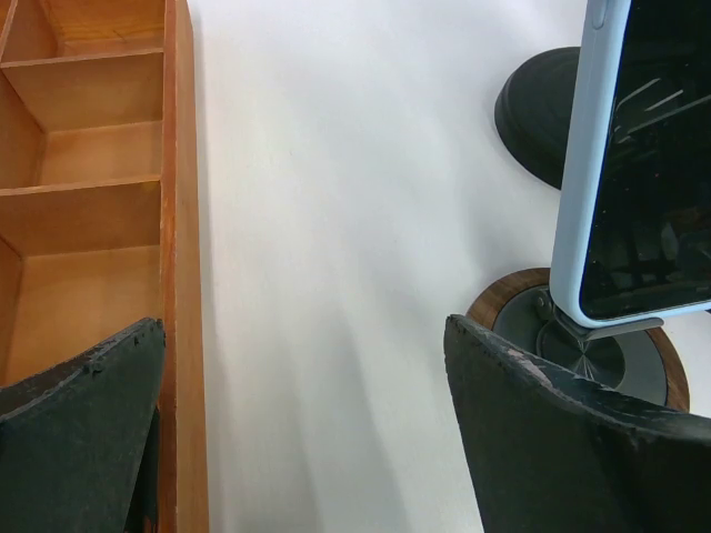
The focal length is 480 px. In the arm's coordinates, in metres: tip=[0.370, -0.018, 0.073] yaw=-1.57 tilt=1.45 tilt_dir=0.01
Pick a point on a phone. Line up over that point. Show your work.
Phone: pixel (663, 241)
Going straight down, the gripper lands at: (310, 391)
Gap right in the image ~ 0.099 m
Gap up in the image ~ 0.011 m
Image right, in the arm's axes = (cos(yaw), sin(yaw)) = (cos(-1.57), sin(-1.57)) = (0.001, -1.000)
Image up, in the arm's axes = (-sin(yaw), cos(yaw)) = (1.000, 0.001)
Move = gap right * image right + gap up * image up = 0.099 * (0.001, -1.000) + 0.011 * (1.000, 0.001) = (0.011, -0.099) m
New position = tip + move = (0.370, -0.018) + (0.011, -0.099) = (0.381, -0.117) m
Length of the move = sqrt(0.011**2 + (-0.099)**2) = 0.100 m
Lined up before the move (within 0.02 m)? 0.100 >= 0.02, so no
